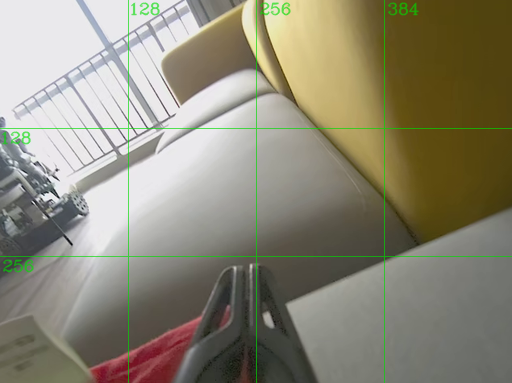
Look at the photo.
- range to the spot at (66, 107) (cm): 379
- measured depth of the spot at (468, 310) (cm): 29
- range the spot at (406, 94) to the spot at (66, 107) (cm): 393
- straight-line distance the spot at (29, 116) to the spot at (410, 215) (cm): 405
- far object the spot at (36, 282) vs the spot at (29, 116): spot at (29, 116)
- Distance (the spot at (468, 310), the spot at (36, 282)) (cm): 242
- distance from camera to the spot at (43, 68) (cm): 368
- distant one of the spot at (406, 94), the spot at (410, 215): spot at (410, 215)
